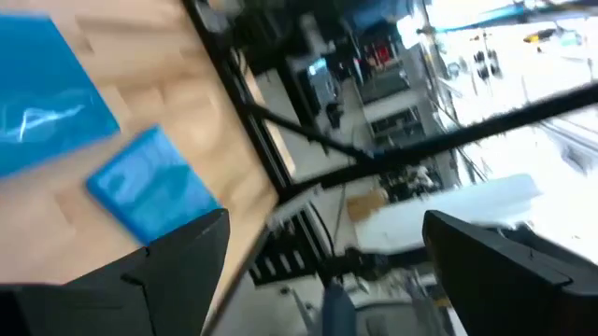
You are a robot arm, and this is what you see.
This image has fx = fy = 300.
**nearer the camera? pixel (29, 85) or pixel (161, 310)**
pixel (161, 310)

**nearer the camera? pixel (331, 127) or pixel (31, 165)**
pixel (31, 165)

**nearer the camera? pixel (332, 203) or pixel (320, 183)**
pixel (320, 183)

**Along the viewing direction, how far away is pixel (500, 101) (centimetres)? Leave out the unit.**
455.4

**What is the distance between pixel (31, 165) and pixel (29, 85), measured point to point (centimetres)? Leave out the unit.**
8.1

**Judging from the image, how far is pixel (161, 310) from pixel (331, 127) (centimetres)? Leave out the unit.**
112.7

